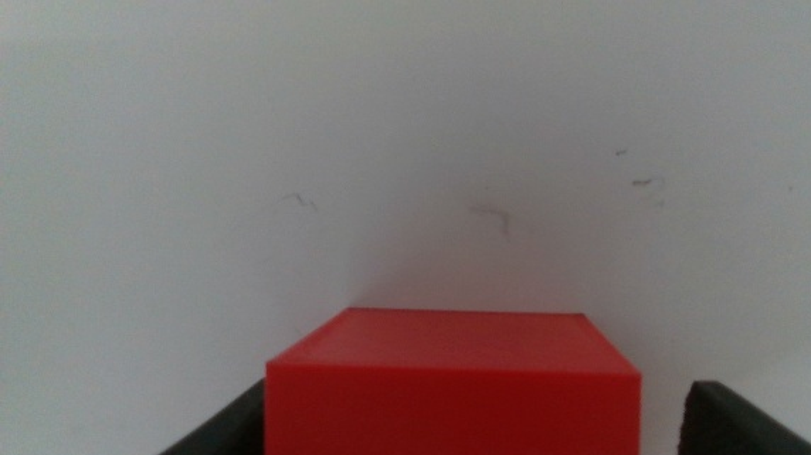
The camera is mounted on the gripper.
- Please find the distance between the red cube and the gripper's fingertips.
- My estimate: 29 mm.
